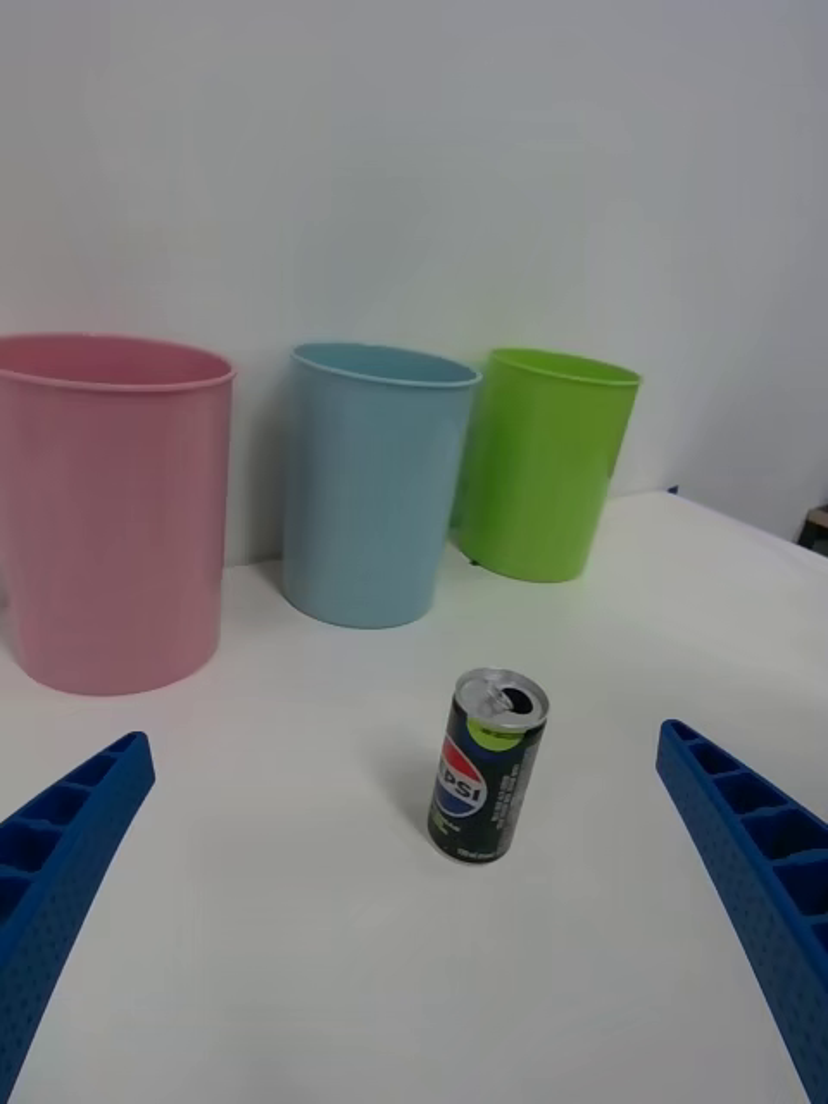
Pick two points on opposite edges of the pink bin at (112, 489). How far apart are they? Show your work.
Actual size ~ 26.6 cm
Opposite edges: (117, 337), (117, 692)
Size in pixels = 692 - 337 = 355 px
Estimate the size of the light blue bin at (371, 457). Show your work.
Actual size ~ 26.6 cm
Opposite edges: (362, 626), (388, 347)
Size in pixels = sqrt((388 - 362)**2 + (626 - 347)**2) = 280 px
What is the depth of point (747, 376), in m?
1.100
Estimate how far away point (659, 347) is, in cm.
93.3
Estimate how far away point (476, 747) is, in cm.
35.8
